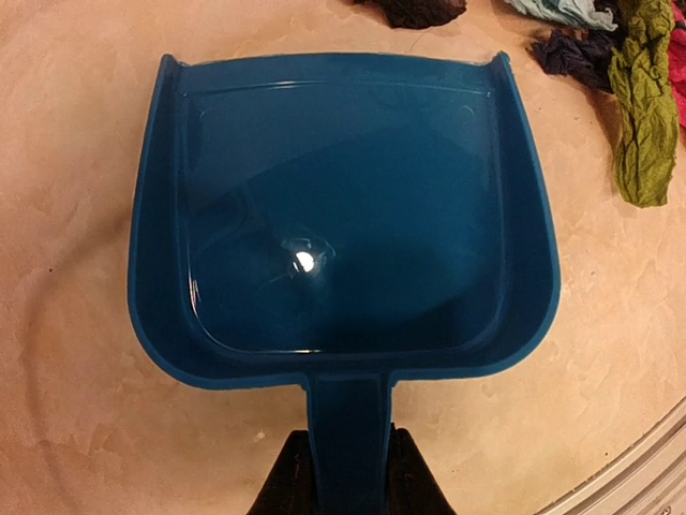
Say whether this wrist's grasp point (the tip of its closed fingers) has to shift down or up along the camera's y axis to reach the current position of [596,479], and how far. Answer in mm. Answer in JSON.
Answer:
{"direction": "down", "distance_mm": 58}

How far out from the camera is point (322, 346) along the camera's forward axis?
11.5 centimetres

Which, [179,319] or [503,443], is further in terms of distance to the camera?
[503,443]

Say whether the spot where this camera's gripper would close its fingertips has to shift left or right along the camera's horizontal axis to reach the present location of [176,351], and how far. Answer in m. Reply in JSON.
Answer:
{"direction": "left", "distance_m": 0.046}

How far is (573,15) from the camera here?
0.118 metres

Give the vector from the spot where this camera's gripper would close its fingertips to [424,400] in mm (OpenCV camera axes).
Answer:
(28, 1, 34)

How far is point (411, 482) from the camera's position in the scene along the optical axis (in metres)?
0.068

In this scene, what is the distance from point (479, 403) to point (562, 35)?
156 millimetres

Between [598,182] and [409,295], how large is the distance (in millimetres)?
96

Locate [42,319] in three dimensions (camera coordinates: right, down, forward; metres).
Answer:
(-0.123, 0.025, 0.119)

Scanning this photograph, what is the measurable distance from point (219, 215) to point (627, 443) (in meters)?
0.211

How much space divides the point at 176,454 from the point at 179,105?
0.129 m

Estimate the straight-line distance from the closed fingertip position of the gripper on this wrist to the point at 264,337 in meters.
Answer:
0.042

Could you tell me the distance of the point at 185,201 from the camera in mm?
115

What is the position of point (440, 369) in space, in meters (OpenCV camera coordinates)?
(0.023, 0.027, 0.086)

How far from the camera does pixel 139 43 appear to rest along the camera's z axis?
11.9cm

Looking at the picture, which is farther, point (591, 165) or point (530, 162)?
point (591, 165)

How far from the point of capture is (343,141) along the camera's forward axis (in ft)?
0.386

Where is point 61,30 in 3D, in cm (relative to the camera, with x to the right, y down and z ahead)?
(-12.8, -10.3, 11.5)

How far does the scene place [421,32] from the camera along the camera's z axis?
0.125 m

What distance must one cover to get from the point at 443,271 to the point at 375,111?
5.7 centimetres

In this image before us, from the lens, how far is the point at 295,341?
11.5 centimetres

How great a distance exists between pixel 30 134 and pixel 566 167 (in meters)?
0.223

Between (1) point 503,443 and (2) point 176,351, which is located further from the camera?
(1) point 503,443

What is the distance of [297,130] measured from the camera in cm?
11.7
